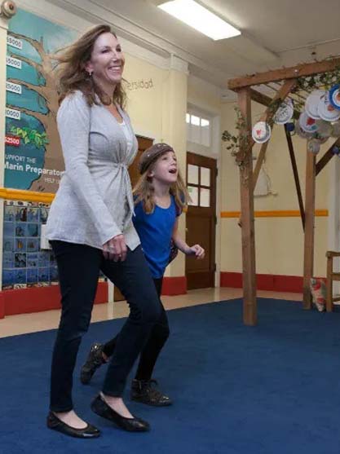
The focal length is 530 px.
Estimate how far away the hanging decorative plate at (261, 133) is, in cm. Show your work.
Edge pixels: (261, 120), (261, 144)
Actual size ~ 19.8 cm
Size in the image = 144 - 120 = 24 px
Depth = focal length * actual size / size in the image = 530 * 19.8 / 24 = 437.2 cm
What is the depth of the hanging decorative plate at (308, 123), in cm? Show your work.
Edge pixels: (305, 112), (305, 132)
Actual size ~ 18.1 cm
Size in the image = 132 - 112 = 20 px
Depth = focal length * actual size / size in the image = 530 * 18.1 / 20 = 479.6 cm
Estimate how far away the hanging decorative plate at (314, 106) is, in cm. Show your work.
Edge pixels: (319, 89), (312, 118)
Actual size ~ 25.2 cm
Size in the image = sqrt((319 - 312)**2 + (118 - 89)**2) = 30 px
Depth = focal length * actual size / size in the image = 530 * 25.2 / 30 = 445.2 cm
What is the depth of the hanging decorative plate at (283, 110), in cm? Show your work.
Edge pixels: (291, 99), (278, 124)
Actual size ~ 25.1 cm
Size in the image = sqrt((291 - 278)**2 + (124 - 99)**2) = 28 px
Depth = focal length * actual size / size in the image = 530 * 25.1 / 28 = 475.1 cm
